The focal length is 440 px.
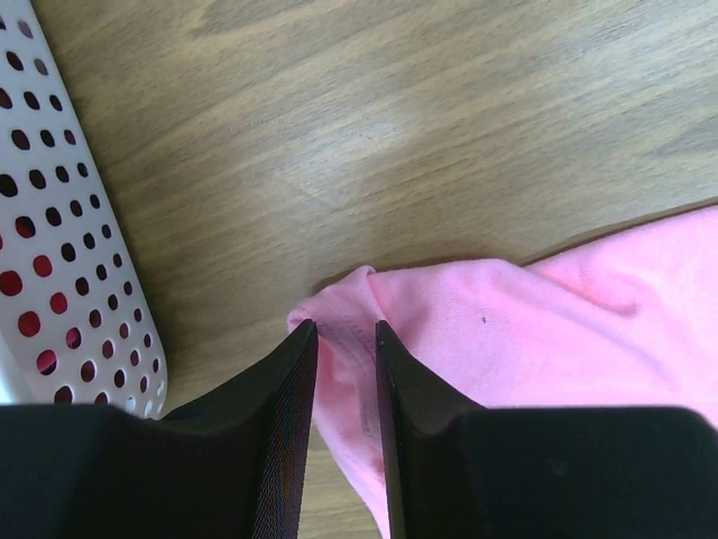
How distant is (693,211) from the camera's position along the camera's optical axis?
0.143 meters

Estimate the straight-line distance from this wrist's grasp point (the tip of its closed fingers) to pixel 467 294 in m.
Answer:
0.045

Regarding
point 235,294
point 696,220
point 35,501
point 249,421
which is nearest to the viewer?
point 35,501

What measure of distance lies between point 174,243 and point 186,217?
0.042 ft

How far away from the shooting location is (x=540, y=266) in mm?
155

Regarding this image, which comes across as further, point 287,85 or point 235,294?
point 235,294

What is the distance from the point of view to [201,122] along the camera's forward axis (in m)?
0.158

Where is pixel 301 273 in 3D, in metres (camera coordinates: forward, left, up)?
(0.172, 0.024, 0.001)

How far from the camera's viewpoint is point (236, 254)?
0.569 ft

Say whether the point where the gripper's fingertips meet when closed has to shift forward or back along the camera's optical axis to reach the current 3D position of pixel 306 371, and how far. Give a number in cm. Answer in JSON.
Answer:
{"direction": "back", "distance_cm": 2.7}

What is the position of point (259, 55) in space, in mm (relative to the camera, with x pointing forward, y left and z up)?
(147, 35, 74)

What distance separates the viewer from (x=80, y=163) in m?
0.149

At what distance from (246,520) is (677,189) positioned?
15.8cm

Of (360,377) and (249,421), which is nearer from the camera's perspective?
(249,421)

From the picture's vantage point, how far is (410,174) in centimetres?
15.3

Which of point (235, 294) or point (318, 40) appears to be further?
point (235, 294)

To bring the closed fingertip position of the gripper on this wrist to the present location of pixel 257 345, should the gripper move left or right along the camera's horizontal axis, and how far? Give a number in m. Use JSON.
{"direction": "left", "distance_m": 0.039}

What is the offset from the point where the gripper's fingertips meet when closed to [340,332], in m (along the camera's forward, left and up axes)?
(0.017, 0.002, -0.005)

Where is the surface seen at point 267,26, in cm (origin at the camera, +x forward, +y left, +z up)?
(14.4, 3.1, 8.2)

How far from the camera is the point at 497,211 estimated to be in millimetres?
153

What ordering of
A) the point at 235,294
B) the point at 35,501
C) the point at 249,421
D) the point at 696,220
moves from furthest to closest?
the point at 235,294 > the point at 696,220 > the point at 249,421 > the point at 35,501

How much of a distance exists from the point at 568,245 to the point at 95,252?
164 millimetres

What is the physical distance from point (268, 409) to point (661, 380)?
150mm

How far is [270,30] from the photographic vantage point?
14.4 cm

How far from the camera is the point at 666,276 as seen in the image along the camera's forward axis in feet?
0.483

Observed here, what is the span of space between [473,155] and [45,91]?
14.1 cm

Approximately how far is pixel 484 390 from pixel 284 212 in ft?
0.334
